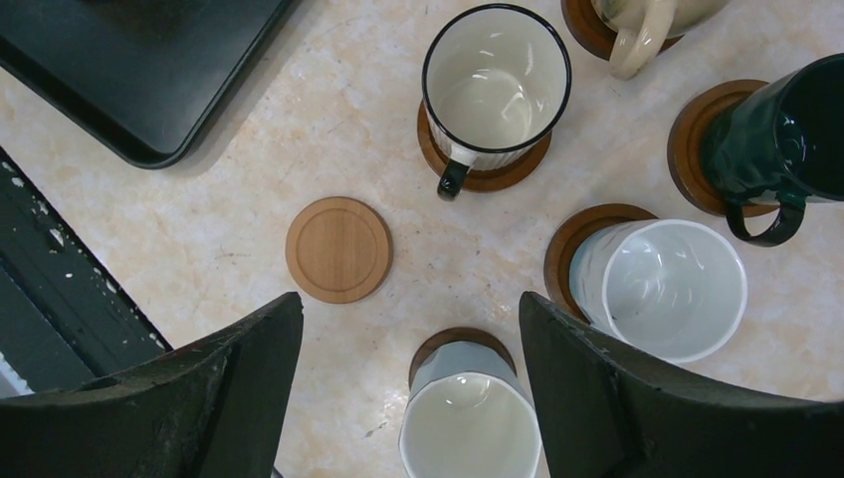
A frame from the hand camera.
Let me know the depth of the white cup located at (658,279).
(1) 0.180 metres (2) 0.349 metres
2
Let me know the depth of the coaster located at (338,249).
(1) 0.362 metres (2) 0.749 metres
1
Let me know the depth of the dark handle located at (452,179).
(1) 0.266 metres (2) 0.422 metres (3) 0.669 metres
1
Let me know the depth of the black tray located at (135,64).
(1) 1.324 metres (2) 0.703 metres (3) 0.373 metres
3
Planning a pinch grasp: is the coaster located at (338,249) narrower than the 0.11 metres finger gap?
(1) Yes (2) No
1
